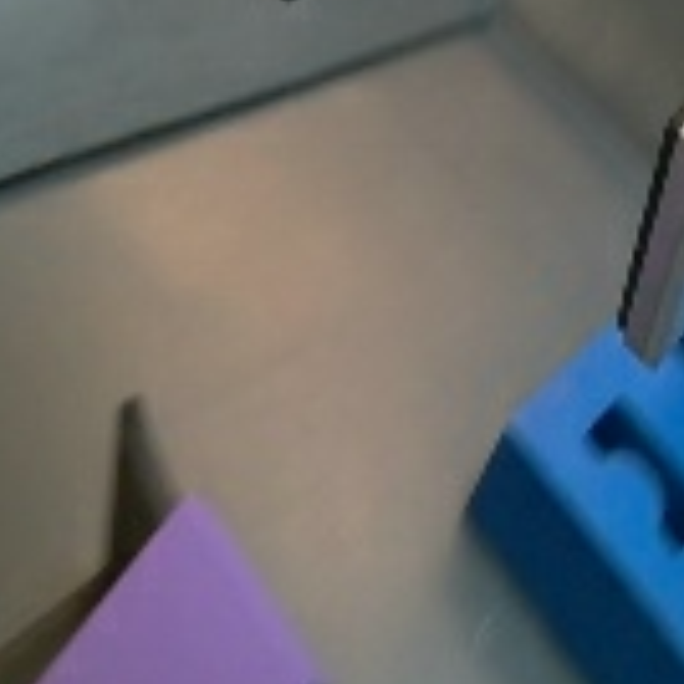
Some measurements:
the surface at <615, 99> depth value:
55 cm.
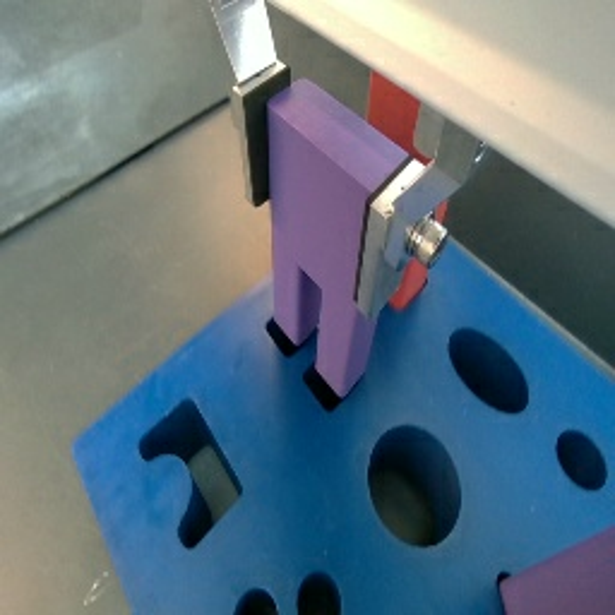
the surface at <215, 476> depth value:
22 cm.
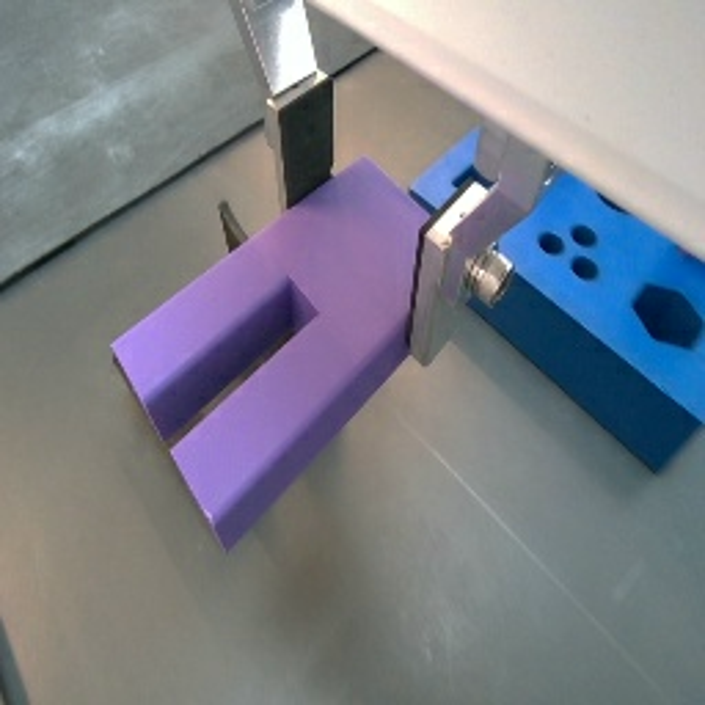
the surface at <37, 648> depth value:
24 cm.
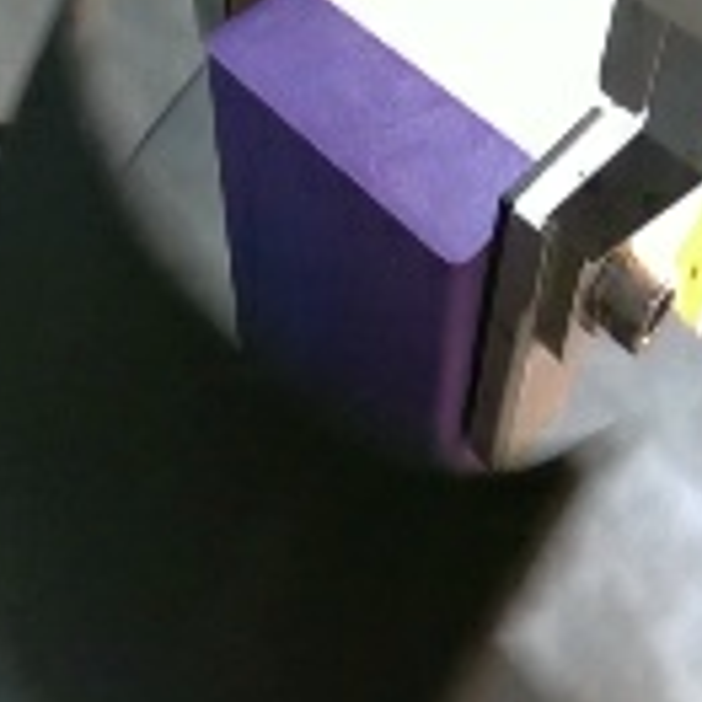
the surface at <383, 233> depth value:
12 cm.
